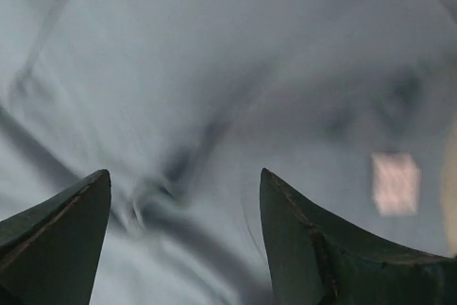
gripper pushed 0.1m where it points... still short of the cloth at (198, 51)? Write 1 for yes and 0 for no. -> 0
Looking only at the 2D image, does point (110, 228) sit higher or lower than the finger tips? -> lower
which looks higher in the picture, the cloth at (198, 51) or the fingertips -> the cloth at (198, 51)
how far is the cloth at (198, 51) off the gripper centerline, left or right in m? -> 0.006m right
